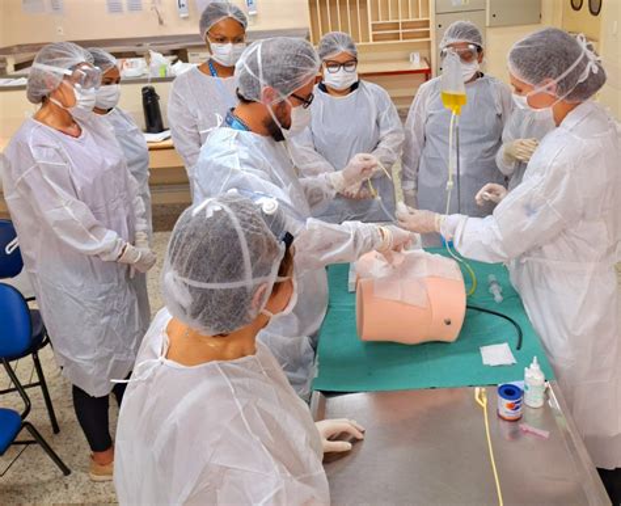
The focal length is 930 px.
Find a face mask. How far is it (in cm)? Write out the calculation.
Pixel: (80, 102)
Endpoints: (62, 108), (96, 96)
Size in the image = sqrt((96 - 62)^2 + (108 - 96)^2) = 36 px
Real size: about 12.1 cm
Depth = focal length * real size / size in the image = 930 * 12.1 / 36 = 312.6 cm
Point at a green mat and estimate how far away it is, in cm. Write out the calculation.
Pixel: (426, 357)
Endpoints: (319, 354), (536, 336)
Size in the image = sqrt((536 - 319)^2 + (354 - 336)^2) = 218 px
Real size: about 63.1 cm
Depth = focal length * real size / size in the image = 930 * 63.1 / 218 = 269.2 cm
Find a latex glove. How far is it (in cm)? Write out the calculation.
Pixel: (336, 430)
Endpoints: (321, 435), (363, 430)
Size in the image = sqrt((363 - 321)^2 + (435 - 430)^2) = 42 px
Real size: about 10.8 cm
Depth = focal length * real size / size in the image = 930 * 10.8 / 42 = 239.1 cm
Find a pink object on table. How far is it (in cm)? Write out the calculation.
Pixel: (409, 298)
Endpoints: (357, 295), (465, 302)
Size in the image = sqrt((465 - 357)^2 + (302 - 295)^2) = 108 px
Real size: about 31.7 cm
Depth = focal length * real size / size in the image = 930 * 31.7 / 108 = 273.0 cm
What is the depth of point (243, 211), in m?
1.990
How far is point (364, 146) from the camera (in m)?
3.919
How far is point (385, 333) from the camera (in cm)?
270.6
